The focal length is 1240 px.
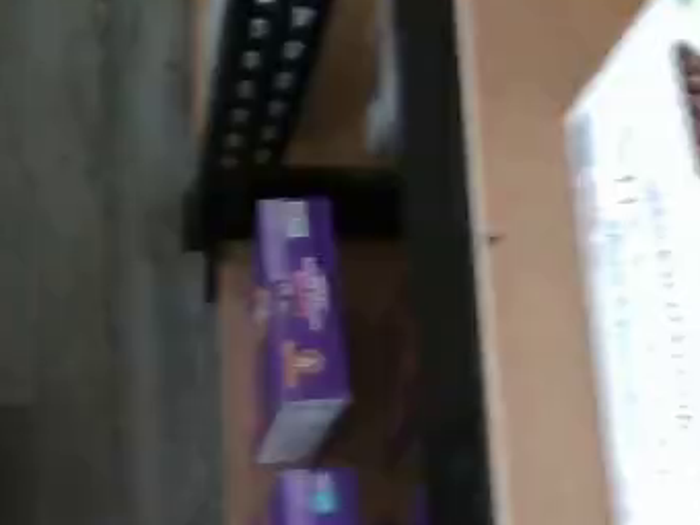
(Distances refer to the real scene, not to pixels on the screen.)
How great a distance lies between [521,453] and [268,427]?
56.1 centimetres

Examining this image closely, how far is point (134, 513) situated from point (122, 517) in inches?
0.41

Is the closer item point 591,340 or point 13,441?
point 591,340

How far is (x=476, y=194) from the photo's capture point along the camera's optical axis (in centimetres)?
34.1

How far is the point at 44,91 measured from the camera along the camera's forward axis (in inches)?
44.72

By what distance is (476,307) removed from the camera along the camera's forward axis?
340 millimetres

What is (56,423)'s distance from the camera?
3.349 feet

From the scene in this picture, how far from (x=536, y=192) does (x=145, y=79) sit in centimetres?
86.4

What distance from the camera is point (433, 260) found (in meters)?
0.37

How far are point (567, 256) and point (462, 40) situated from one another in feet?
0.23

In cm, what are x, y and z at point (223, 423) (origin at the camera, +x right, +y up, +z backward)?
(-10.8, -13.6, -104.8)

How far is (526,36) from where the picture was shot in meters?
0.36

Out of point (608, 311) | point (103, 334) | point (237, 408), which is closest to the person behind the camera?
point (608, 311)

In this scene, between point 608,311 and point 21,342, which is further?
point 21,342

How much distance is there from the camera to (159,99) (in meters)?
1.16

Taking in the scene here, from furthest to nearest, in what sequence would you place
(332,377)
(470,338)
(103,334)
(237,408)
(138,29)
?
(138,29) > (103,334) > (237,408) > (332,377) > (470,338)

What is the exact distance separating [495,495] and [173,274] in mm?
798

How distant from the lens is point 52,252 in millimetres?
1079

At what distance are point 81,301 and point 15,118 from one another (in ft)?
0.59

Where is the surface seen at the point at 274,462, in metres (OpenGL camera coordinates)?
(-0.059, -0.155, -0.953)

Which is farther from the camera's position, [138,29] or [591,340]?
[138,29]

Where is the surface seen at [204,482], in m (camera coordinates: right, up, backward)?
(-0.122, -0.184, -1.025)

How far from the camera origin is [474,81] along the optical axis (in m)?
0.35
